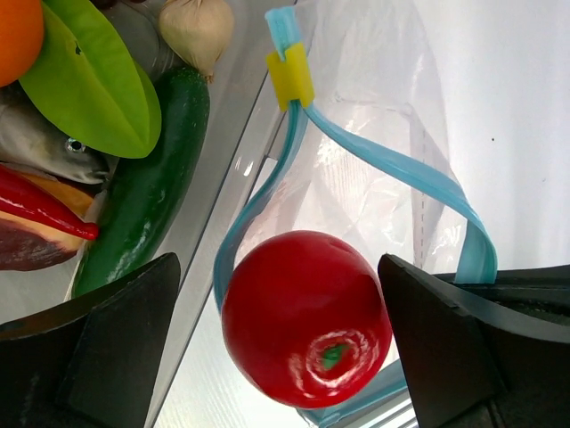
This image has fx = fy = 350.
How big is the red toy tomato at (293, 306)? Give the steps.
Real size: about 6.8 cm
Edges: (245, 258), (368, 381)
Size in pixels = sqrt((368 - 245)^2 + (381 - 258)^2) = 174 px
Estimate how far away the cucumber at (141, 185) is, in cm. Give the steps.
Real size: about 4.4 cm
Edges: (114, 174), (181, 202)
Size in pixels = sqrt((181 - 114)^2 + (202 - 174)^2) = 73 px
Depth = focal length * real size / size in pixels = 350 * 4.4 / 73 = 21.1 cm
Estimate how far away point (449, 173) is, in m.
0.37
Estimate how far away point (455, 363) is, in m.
0.09
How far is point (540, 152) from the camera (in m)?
0.42
